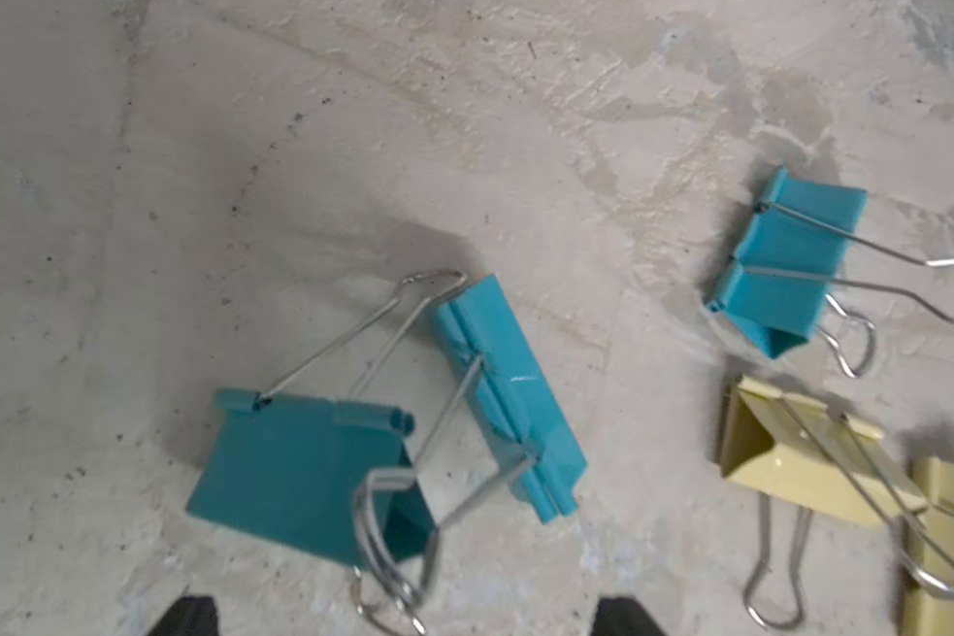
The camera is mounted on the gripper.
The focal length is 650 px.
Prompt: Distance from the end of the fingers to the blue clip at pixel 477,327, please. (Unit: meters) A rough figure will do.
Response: 0.06

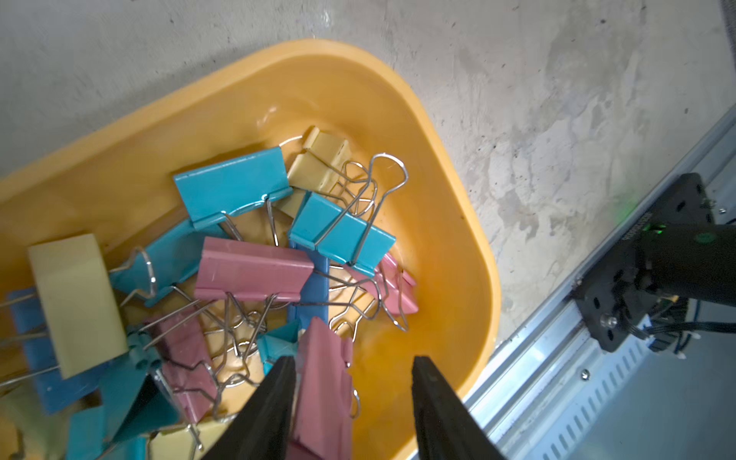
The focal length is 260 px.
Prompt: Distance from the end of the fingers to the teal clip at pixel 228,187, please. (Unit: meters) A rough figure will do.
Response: 0.10

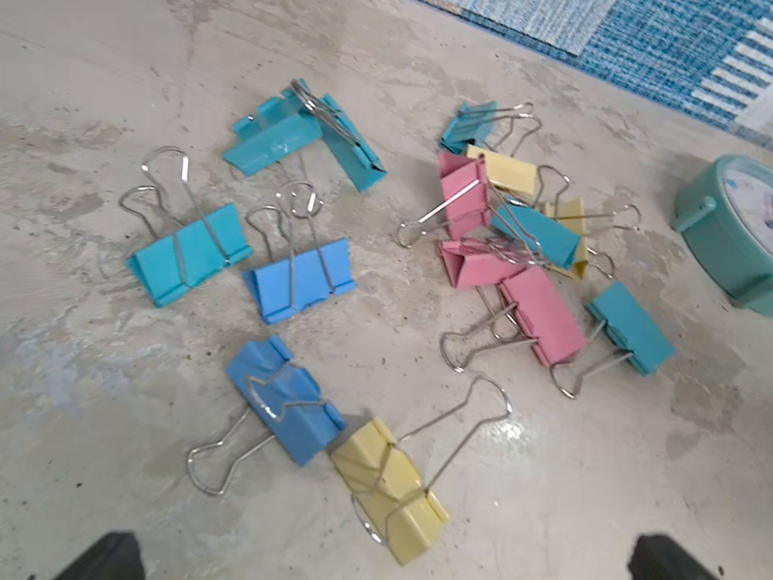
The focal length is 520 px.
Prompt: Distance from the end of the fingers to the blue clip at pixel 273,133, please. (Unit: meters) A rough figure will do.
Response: 0.20

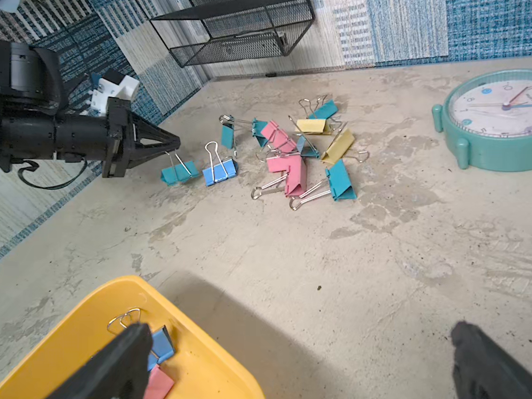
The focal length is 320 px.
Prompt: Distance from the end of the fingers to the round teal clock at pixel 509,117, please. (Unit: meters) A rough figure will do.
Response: 0.33

